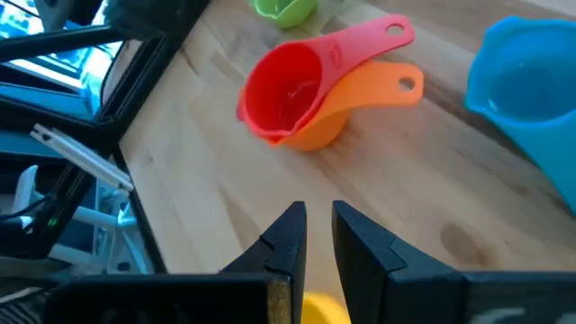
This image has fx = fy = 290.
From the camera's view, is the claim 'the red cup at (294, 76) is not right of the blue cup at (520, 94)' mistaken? no
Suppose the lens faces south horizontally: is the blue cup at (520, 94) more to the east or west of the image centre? west
